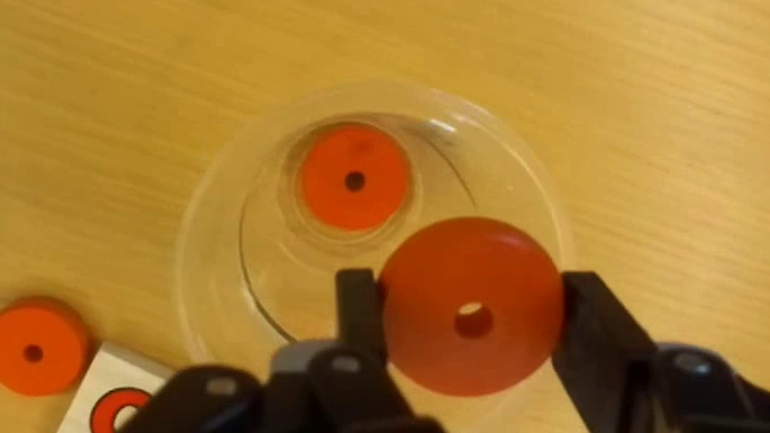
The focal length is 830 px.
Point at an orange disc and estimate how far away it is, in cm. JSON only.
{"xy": [469, 275], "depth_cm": 15.8}
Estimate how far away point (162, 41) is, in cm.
28.7
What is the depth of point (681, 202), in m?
0.305
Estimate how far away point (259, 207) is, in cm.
30.2
